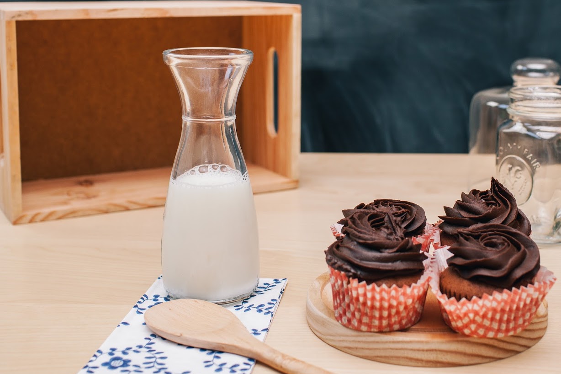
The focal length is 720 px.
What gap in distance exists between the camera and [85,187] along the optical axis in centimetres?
130

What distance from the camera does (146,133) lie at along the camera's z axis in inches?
57.6

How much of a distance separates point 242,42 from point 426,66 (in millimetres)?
467

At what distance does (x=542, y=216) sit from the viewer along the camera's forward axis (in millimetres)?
1008

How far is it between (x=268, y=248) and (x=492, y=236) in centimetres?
37

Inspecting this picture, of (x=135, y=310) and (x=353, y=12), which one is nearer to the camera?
(x=135, y=310)

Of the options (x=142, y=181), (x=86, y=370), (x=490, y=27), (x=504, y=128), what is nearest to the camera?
(x=86, y=370)

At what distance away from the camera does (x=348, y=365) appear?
2.13 ft

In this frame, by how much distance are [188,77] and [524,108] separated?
0.50 meters

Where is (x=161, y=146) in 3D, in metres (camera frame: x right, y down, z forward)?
(-0.24, -0.08, 1.49)

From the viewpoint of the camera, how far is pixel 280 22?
1293 mm

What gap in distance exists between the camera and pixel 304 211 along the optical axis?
1164 millimetres

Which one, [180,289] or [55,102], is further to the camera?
[55,102]

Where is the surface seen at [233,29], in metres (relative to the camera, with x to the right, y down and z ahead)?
(-0.10, -0.33, 1.50)

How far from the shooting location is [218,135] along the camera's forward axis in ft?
2.47

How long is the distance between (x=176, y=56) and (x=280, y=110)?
621 mm

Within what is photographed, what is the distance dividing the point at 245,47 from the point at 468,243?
923 millimetres

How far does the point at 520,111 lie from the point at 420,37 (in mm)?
742

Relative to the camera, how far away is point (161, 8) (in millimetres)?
1131

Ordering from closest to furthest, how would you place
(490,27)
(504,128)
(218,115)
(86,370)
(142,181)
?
1. (86,370)
2. (218,115)
3. (504,128)
4. (142,181)
5. (490,27)

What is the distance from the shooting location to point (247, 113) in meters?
1.49

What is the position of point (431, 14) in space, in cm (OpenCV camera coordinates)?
(35, -40, 167)

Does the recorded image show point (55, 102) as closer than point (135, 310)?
No
